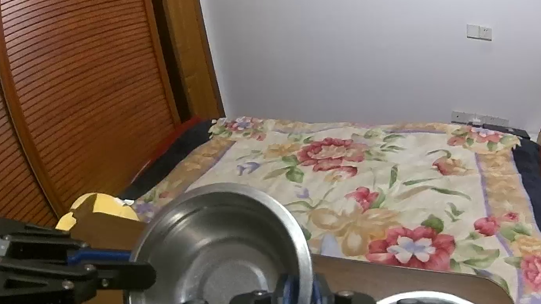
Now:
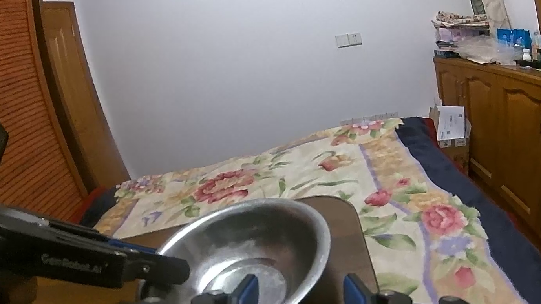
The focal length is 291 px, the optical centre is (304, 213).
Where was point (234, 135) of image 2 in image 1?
[342, 94]
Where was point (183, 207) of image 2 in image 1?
[285, 166]
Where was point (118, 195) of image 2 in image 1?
[212, 131]
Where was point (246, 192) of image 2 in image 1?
[355, 171]
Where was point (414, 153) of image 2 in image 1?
[526, 184]
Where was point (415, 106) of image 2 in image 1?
[526, 119]
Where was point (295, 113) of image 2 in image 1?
[409, 89]
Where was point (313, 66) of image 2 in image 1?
[438, 47]
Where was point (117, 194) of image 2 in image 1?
[212, 130]
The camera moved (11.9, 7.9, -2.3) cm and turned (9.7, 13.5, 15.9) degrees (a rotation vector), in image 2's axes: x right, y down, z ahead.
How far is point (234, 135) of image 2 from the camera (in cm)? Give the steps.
Match in image 1: (342, 94)
Lens distortion: too large to triangulate
Depth by eye ~ 194.6 cm
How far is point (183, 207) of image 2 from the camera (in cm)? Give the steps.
Match in image 1: (285, 166)
Lens distortion: too large to triangulate
Depth by eye ~ 98.6 cm
